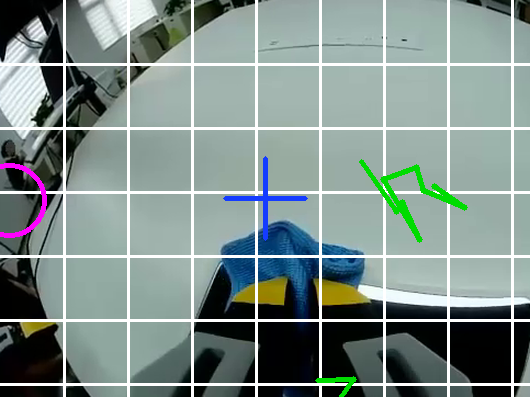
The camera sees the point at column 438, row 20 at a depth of 294mm.
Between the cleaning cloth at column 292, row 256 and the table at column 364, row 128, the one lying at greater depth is the table.
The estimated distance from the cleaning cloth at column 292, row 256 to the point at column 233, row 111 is 220mm.
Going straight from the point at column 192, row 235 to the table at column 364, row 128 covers 184mm.
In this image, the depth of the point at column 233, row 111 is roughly 276mm.
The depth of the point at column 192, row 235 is 193mm.
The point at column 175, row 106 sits 347mm from the camera.
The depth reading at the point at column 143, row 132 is 336mm.
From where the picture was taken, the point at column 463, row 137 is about 152mm away.
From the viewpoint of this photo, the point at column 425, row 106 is 185mm away.
